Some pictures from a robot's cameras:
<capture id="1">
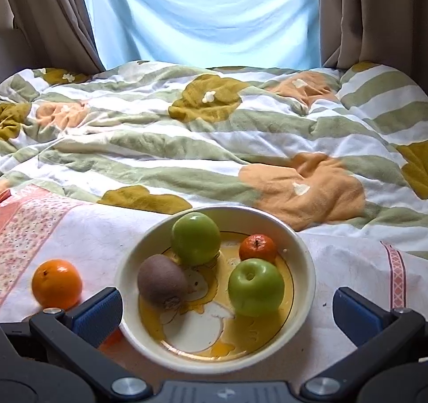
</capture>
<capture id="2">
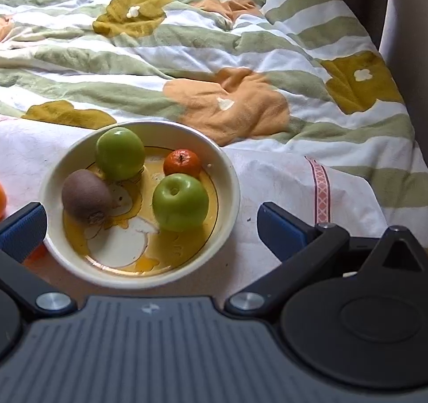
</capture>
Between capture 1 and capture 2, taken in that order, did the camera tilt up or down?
Down.
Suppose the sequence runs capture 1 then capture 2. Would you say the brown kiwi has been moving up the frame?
Yes.
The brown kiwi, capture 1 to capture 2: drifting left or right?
Left.
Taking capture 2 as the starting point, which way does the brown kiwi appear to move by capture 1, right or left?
Right.
